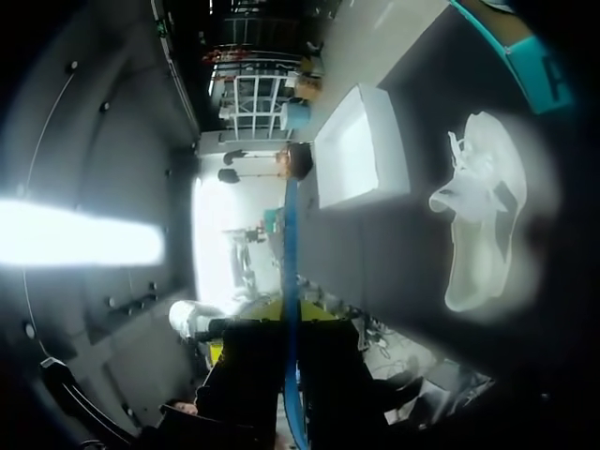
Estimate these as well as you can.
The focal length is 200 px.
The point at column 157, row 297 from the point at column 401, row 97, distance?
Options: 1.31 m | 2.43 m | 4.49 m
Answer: 4.49 m
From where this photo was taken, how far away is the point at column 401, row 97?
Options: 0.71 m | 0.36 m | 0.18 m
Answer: 0.36 m
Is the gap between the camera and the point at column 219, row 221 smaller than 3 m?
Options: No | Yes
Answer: No
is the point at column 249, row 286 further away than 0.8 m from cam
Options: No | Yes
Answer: Yes
